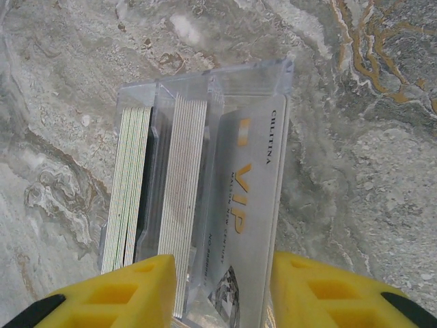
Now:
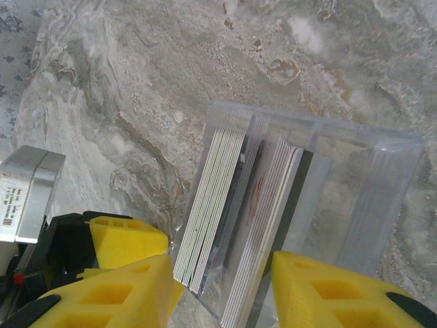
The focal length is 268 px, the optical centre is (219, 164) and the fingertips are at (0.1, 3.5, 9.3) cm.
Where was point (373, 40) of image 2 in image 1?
[236, 27]
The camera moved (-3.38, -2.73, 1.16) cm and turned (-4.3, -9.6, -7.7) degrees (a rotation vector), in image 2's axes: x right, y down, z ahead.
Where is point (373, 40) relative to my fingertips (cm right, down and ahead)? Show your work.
Same point in image 1: (236, 27)
Lens distortion: small
Corrected for the turn = (236, 27) rotated by (4.3, 9.6, 7.7) degrees = (305, 3)
Shift in x = 305 − 373 = -68 px
Pixels from centre = 305 − 219 = 86 px
Depth = (focal length × move right − pixels from centre × move ahead) / shift = (268 × (-3.38) − 86 × 1.16) / (-68) = (-905.84 − 99.76) / (-68) = -1005.6 / (-68) = 14.8 cm
Right of the camera ≈ 8.6 cm
Down from the camera ≈ -7.0 cm
From the fingertips = (right, down, depth) − fingertips = (8.6, -7.0, 14.8) − (0.1, 3.5, 9.3) = (8.5, -10.5, 5.5) cm
Between the fingers? no
